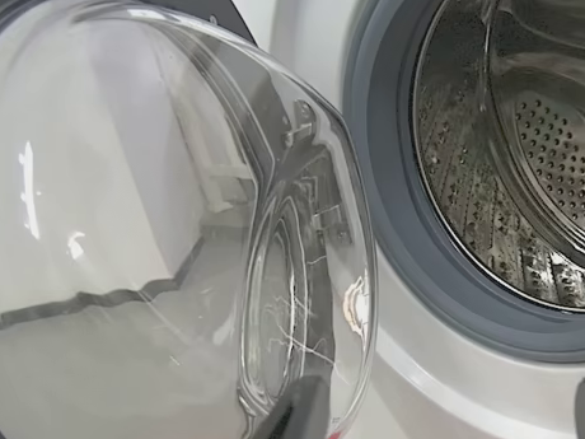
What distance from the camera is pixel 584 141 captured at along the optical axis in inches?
30.42

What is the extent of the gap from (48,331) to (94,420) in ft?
0.15

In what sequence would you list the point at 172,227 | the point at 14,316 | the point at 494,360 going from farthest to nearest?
the point at 494,360 → the point at 172,227 → the point at 14,316

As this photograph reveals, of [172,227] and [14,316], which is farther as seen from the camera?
[172,227]

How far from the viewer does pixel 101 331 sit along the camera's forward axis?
0.31m

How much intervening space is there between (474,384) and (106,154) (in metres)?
0.38

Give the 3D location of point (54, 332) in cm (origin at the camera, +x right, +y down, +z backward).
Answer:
(-10.4, 5.1, -29.6)

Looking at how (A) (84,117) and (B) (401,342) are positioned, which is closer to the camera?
(A) (84,117)

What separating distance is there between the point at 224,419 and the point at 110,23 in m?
0.21

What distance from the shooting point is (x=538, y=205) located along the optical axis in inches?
33.47

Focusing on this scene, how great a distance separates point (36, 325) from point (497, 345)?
372mm

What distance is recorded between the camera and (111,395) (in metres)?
0.31

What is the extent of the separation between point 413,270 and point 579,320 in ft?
0.53

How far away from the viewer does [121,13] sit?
35.7 centimetres

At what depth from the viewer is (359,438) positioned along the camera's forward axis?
0.70m

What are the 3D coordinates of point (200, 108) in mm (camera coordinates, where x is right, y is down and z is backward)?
(-48, -57, -371)

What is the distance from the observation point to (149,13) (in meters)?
0.36

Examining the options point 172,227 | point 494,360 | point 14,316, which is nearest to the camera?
point 14,316

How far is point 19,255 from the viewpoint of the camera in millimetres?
293

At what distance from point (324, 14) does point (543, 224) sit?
45.9 cm

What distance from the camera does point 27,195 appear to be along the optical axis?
301 millimetres

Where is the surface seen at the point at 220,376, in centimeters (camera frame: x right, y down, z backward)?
(-4.1, 8.7, -35.5)
